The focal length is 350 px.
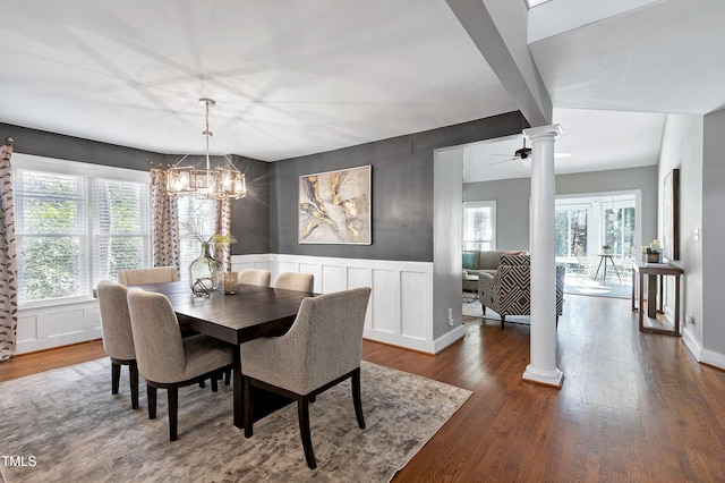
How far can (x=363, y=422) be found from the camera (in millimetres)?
2287

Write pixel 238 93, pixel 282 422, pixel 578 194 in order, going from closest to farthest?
pixel 282 422 < pixel 238 93 < pixel 578 194

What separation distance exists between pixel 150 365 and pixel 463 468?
196 centimetres

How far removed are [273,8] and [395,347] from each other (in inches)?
133

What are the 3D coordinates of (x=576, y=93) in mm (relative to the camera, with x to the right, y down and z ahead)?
(1669, -1155, 2709)

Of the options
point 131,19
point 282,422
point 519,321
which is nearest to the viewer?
point 131,19

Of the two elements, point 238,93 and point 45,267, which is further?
point 45,267

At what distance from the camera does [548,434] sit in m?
2.21

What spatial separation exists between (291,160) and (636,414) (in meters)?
4.71

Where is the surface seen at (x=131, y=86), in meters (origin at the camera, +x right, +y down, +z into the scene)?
(-1.78, -1.19, 2.67)

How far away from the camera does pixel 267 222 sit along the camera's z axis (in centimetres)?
548

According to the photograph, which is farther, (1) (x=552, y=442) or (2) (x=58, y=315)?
(2) (x=58, y=315)

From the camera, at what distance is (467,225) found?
8891 millimetres

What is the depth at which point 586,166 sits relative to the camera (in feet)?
23.1

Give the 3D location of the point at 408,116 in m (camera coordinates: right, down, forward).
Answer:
(0.44, -1.21, 3.34)

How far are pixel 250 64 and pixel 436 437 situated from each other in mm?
2726

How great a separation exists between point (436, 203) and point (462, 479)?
8.55ft

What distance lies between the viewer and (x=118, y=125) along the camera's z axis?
3.62 m

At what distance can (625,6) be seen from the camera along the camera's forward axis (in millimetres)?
1721

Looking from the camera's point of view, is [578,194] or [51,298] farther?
[578,194]

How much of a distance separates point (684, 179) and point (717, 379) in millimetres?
2421

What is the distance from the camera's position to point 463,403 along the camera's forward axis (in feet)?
8.66

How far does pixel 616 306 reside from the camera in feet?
19.1
